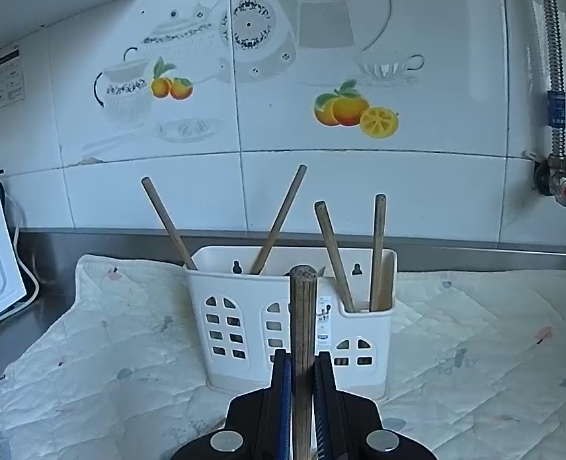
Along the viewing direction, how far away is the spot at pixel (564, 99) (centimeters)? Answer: 35.0 cm
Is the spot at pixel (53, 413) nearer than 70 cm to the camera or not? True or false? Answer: true
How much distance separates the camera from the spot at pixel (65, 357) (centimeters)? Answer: 47.1 cm
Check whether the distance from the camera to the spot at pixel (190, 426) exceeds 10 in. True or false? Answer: true
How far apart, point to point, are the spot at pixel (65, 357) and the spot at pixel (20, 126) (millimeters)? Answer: 432 mm
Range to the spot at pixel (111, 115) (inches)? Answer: 21.8 in
